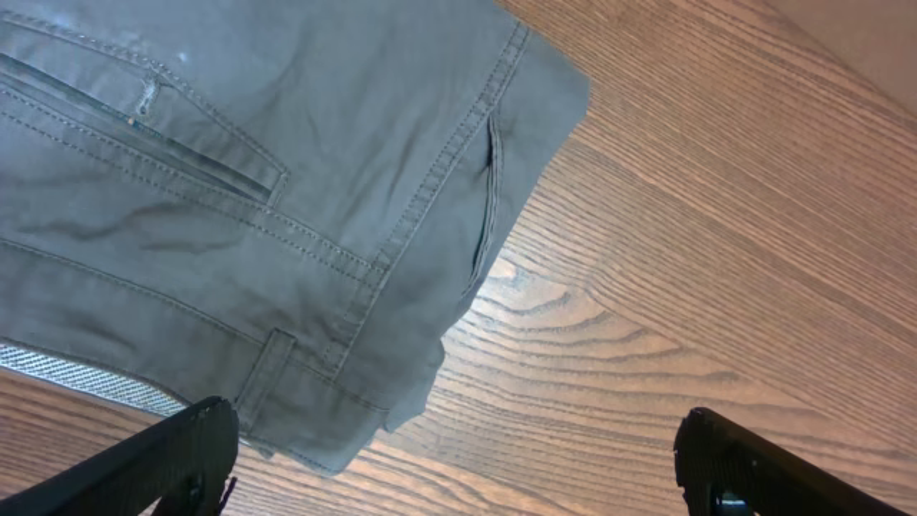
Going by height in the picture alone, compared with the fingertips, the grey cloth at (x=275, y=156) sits higher.
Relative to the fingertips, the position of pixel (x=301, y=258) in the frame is higher.
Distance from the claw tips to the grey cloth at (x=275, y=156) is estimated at 6.5 in.
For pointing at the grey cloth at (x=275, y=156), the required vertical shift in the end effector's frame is up.
